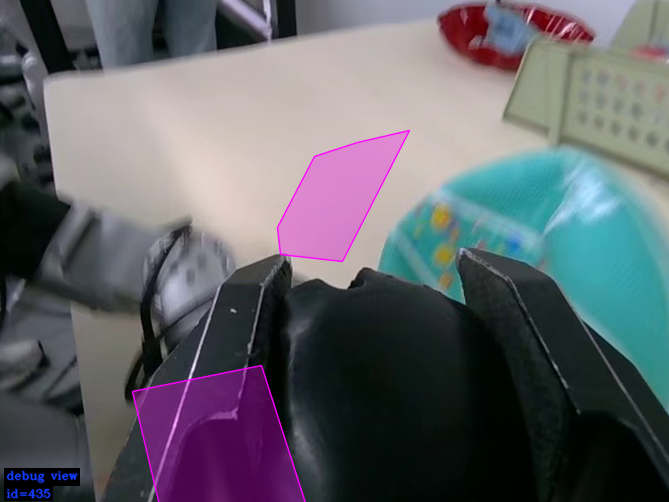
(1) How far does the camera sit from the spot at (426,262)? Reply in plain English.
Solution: Depth: 0.297 metres.
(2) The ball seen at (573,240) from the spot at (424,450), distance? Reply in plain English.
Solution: Around 0.193 metres.
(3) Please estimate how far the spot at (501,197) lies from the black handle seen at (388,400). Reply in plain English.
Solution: Around 0.220 metres, point to point.
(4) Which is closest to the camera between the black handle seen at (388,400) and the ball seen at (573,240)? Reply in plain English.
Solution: The black handle is the nearer one.
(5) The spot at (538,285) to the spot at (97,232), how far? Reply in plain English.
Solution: About 0.297 metres.
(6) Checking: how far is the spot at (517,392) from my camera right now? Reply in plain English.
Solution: Roughly 0.071 metres from the viewpoint.
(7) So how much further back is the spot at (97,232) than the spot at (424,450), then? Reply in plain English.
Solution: About 0.242 metres further away.
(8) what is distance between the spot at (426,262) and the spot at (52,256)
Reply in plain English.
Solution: Roughly 0.231 metres.
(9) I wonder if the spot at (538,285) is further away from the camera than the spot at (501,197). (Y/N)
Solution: N
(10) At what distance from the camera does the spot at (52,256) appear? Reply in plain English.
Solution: Around 0.293 metres.
